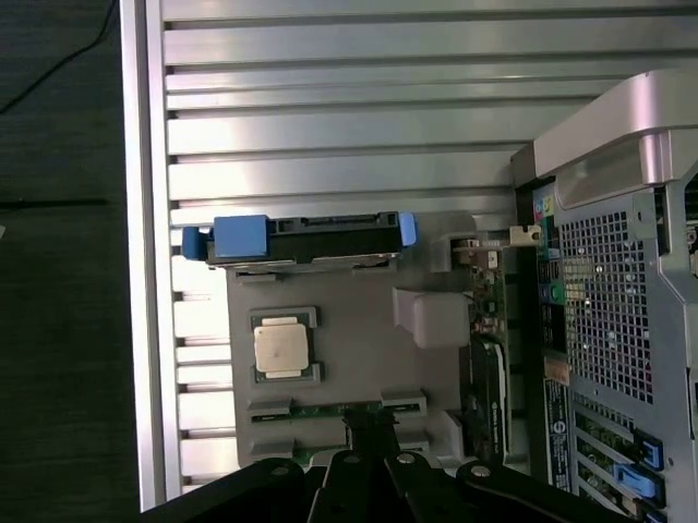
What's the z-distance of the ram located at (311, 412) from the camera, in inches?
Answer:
Around 13.8 inches
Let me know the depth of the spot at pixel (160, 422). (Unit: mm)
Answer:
Around 374 millimeters
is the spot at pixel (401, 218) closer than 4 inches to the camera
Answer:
No
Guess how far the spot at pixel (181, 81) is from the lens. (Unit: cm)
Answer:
Around 37.9 centimeters
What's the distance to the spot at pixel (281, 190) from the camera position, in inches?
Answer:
Around 14.8 inches
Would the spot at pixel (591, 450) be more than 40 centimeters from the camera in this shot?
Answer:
No
